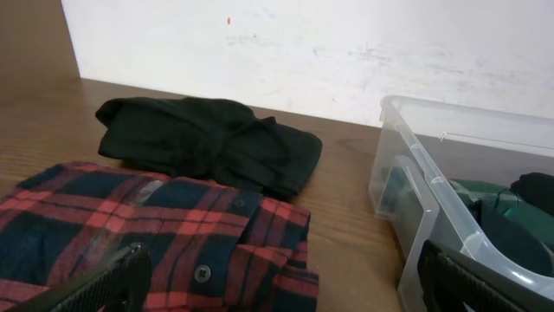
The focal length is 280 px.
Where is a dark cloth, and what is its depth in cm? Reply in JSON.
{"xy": [196, 138], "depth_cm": 35.1}
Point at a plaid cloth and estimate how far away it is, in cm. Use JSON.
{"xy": [87, 208], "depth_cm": 23.7}
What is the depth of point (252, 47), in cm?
55.9
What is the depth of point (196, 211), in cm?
23.9
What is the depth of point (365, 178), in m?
0.437
